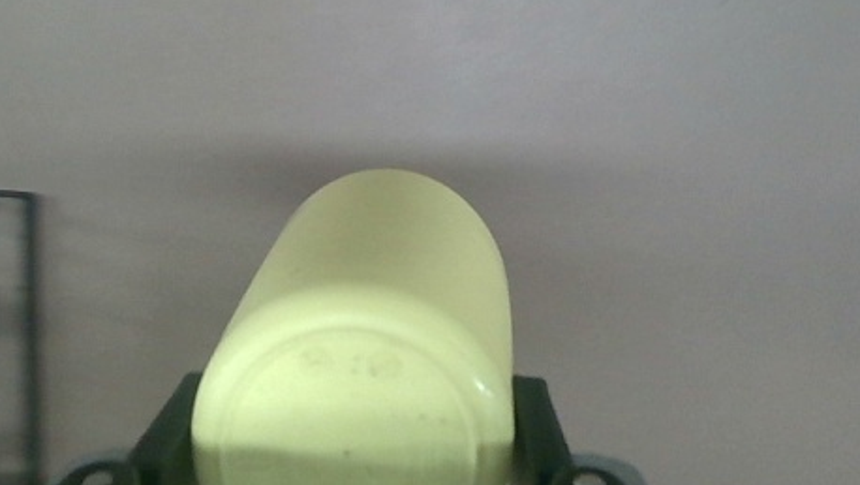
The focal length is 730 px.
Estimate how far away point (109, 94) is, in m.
0.396
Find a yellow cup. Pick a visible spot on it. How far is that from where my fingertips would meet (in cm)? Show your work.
Where the fingertips would meet: pixel (370, 410), depth ≈ 16.4 cm
Yellow cup: pixel (352, 414), depth ≈ 11.7 cm
Ahead = object depth − fingertip depth = 11.7 − 16.4 = -4.7 cm
Right of the fingertips ≈ 0.0 cm
Down from the fingertips ≈ -1.6 cm
Distance = √(ahead² + right² + down²) = √((-4.7)² + 0.0² + (-1.6)²) = 5.0 cm
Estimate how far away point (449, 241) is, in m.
0.154
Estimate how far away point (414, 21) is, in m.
0.387
